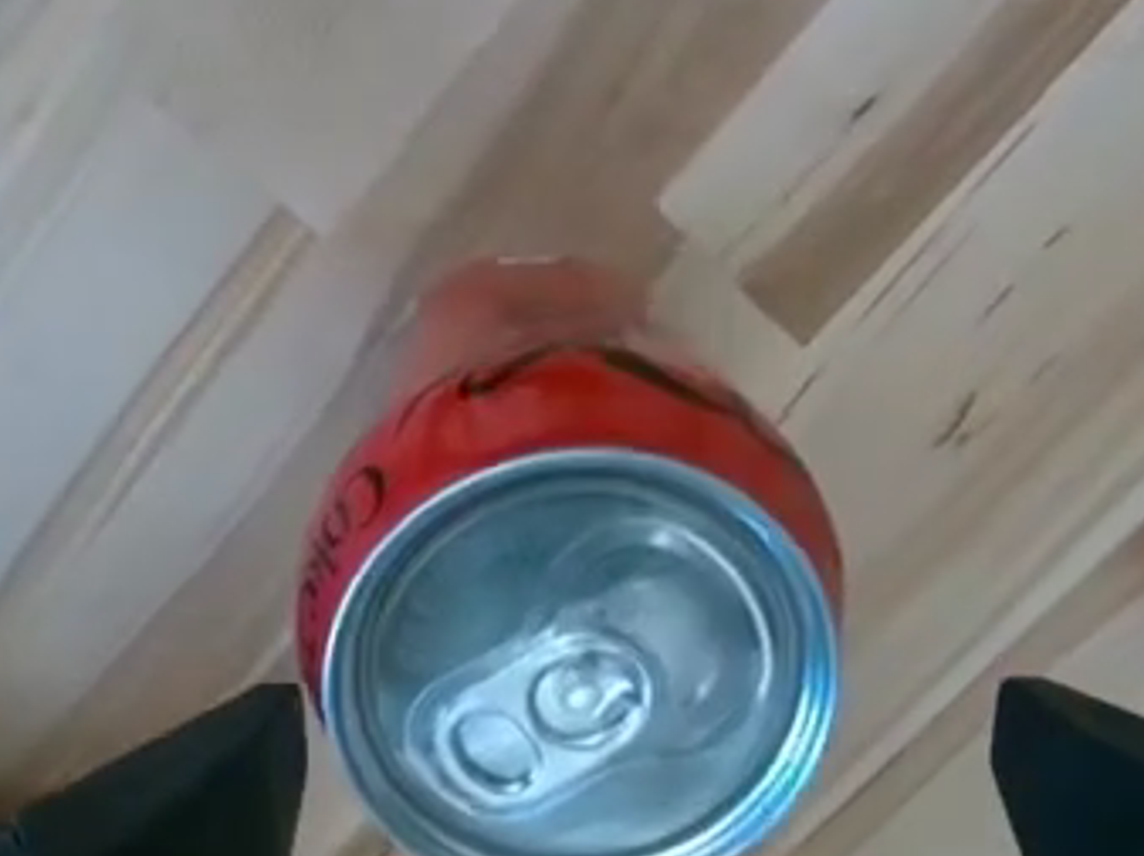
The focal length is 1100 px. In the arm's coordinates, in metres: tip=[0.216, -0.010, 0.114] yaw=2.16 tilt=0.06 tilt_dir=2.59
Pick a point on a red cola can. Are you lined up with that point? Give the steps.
Red cola can: pixel (570, 600)
Spot straight below the gripper: (650, 703)
Error right in the picture ≈ -0.009 m
Error up in the picture ≈ 0.012 m
Picture right, in the arm's axes = (cos(yaw), sin(yaw)) = (cos(2.16), sin(2.16)) = (-0.556, 0.831)
Picture up, in the arm's axes = (-sin(yaw), cos(yaw)) = (-0.831, -0.556)
Move = error right * picture right + error up * picture up = -0.009 * (-0.556, 0.831) + 0.012 * (-0.831, -0.556) = (-0.005, -0.014) m
Goal = tip + move = (0.216, -0.010) + (-0.005, -0.014) = (0.211, -0.024) m
Length of the move = sqrt((-0.005)^2 + (-0.014)^2) = 0.015 m
Lined up (within 0.02 m)? 0.015 < 0.02, so yes
